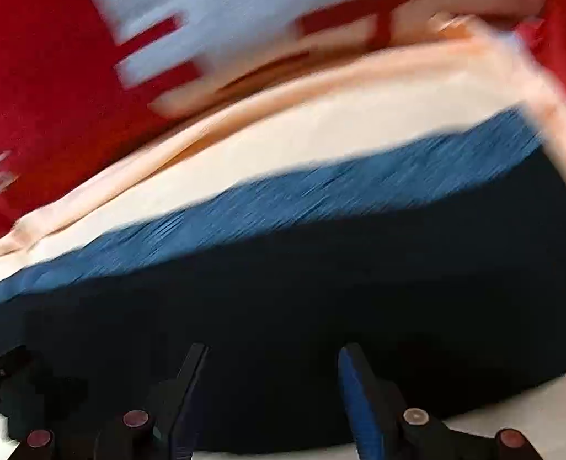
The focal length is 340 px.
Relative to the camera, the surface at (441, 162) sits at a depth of two hundred six millimetres.
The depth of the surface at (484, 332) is one hundred sixty millimetres.
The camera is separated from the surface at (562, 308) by one hundred forty-five millimetres.
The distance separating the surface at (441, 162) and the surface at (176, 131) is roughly two hundred forty-two millimetres.
